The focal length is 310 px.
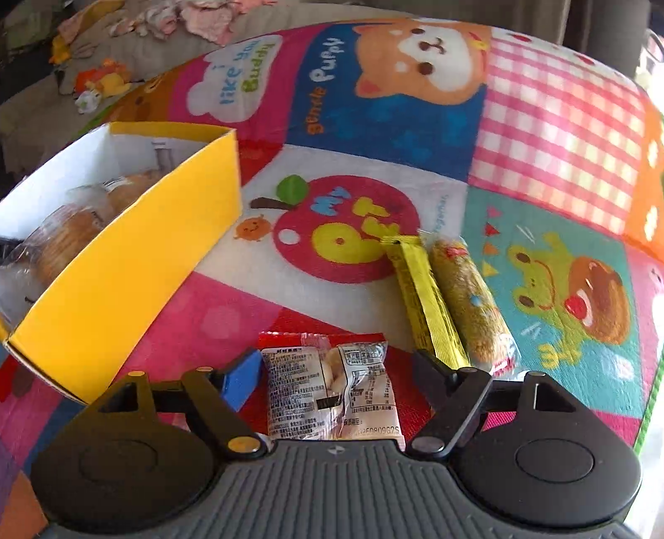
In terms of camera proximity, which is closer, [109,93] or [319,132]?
[319,132]

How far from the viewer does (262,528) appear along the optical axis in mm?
34

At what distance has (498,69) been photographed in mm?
233

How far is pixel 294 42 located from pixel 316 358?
35.6 centimetres

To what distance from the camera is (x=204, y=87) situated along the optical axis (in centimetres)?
33.6

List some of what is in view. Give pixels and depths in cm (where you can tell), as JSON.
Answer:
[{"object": "wrapped brown roll", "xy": [470, 299], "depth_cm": 17.6}, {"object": "red-edged clear snack packet", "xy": [327, 394]}, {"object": "yellow box", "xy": [122, 265], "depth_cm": 13.7}, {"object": "yellow stick packet", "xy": [423, 299], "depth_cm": 17.4}]

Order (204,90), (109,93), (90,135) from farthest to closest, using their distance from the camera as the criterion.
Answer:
1. (109,93)
2. (204,90)
3. (90,135)

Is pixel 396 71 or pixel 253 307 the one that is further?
pixel 396 71

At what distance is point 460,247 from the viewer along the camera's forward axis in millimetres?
203

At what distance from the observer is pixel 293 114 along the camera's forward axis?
1.029 feet

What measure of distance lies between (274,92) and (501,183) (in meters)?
0.263

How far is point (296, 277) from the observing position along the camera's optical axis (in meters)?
0.208

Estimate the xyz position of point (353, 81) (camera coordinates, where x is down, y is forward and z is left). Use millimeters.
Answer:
(-196, 283, -22)

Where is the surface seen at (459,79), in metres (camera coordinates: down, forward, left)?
(-0.188, 0.248, -0.124)

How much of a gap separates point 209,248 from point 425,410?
0.180 meters

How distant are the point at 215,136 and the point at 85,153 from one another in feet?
0.469

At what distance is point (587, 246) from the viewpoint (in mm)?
231

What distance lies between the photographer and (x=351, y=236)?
23.9 centimetres
